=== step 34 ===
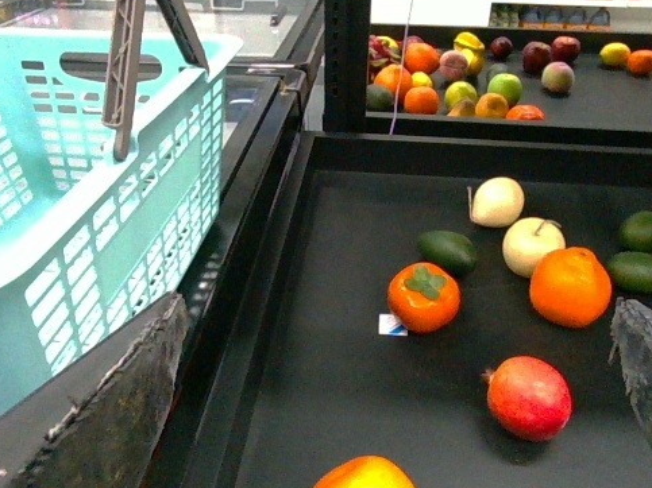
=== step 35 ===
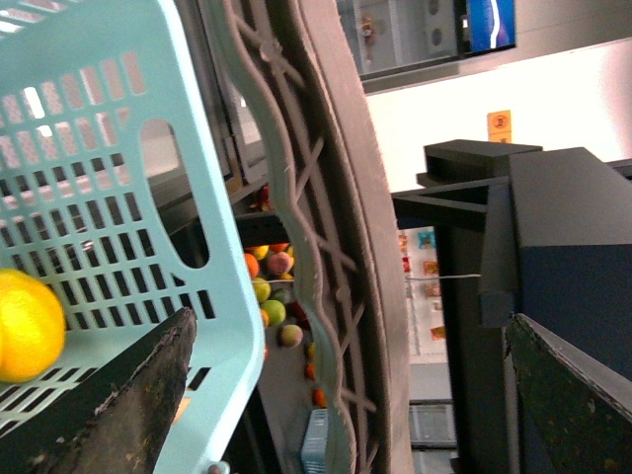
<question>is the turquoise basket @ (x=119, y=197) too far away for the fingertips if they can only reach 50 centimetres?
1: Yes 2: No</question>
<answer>2: No</answer>
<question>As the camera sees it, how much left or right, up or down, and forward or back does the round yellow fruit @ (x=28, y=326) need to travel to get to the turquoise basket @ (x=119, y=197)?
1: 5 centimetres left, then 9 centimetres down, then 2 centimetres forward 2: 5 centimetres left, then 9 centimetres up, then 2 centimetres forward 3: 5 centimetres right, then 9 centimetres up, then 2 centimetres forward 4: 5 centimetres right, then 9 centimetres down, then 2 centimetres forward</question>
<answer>3: 5 centimetres right, then 9 centimetres up, then 2 centimetres forward</answer>
